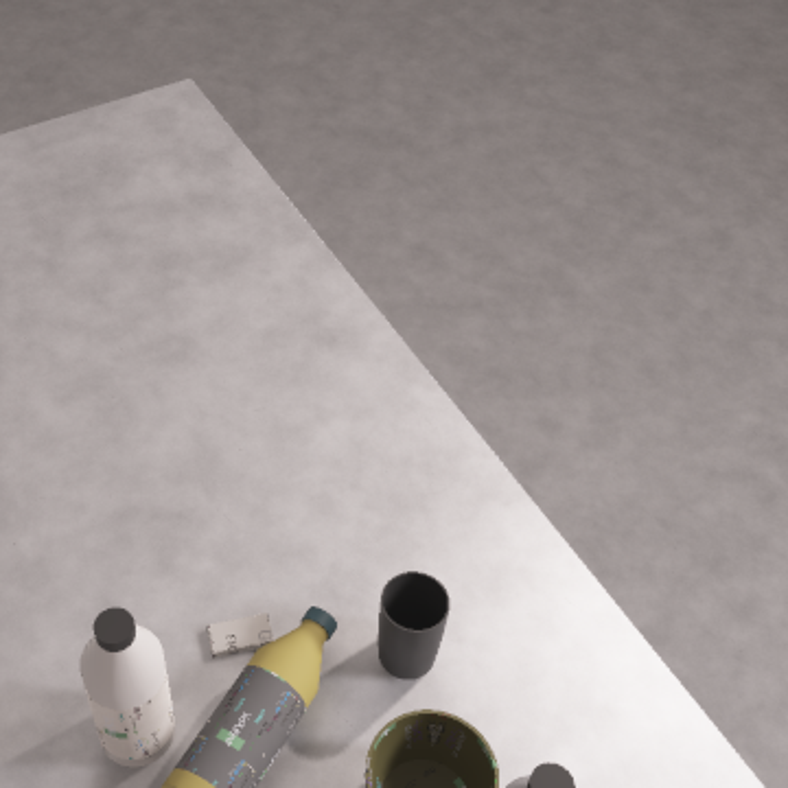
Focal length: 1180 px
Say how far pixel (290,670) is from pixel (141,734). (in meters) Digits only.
0.13

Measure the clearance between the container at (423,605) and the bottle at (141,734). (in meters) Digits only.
0.18

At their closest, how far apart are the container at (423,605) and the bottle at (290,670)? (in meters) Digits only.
0.04

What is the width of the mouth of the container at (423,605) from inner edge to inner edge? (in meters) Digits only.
0.05

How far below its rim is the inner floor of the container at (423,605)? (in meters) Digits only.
0.08

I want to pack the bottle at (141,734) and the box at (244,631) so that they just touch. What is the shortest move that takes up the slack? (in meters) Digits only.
0.06

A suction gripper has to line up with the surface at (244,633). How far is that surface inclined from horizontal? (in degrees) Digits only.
1

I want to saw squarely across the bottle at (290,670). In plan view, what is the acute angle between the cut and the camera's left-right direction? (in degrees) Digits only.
24

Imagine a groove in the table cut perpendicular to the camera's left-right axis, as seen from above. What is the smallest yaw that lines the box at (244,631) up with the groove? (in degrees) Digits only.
69

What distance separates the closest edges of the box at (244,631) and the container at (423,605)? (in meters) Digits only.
0.09

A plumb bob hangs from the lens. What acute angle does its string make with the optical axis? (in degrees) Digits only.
41

